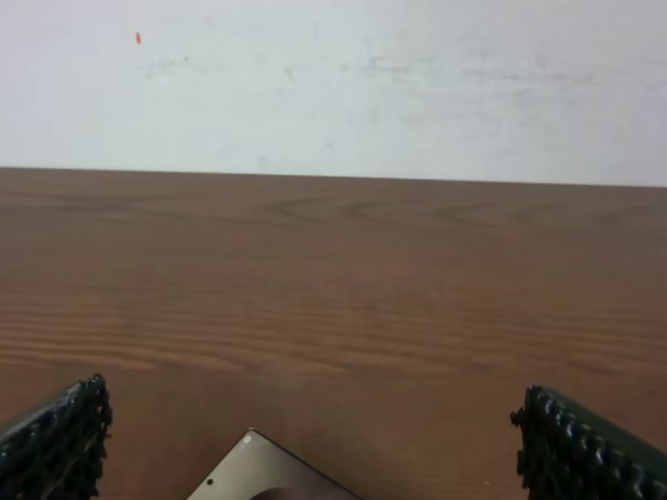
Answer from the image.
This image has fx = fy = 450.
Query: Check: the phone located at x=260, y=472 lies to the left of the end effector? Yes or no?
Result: yes
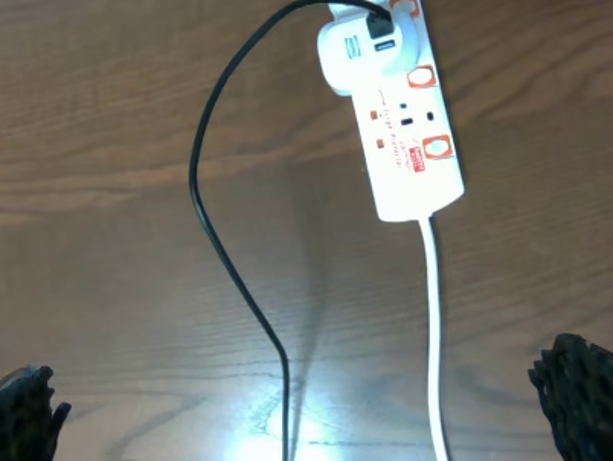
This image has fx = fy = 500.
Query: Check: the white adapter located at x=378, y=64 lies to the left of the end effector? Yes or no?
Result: no
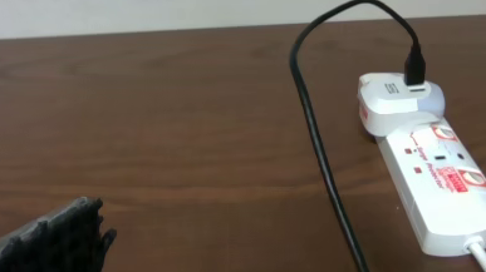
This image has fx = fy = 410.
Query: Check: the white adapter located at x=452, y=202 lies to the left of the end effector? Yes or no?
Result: no
